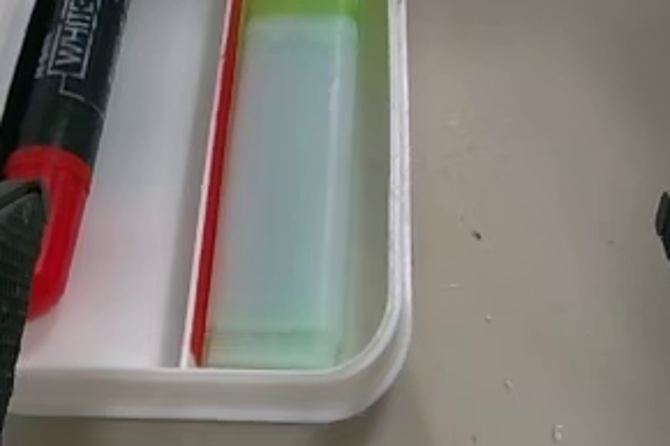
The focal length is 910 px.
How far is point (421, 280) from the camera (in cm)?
17.5
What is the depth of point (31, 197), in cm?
9.9
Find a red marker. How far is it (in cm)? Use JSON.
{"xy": [72, 77], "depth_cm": 19.1}
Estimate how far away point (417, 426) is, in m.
0.16
